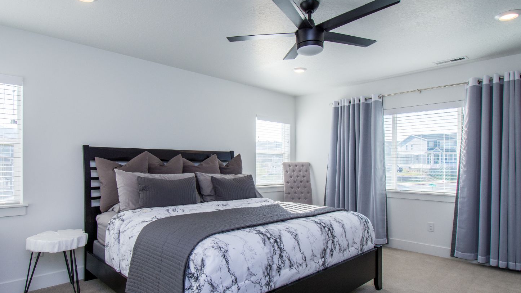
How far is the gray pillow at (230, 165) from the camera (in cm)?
430.1
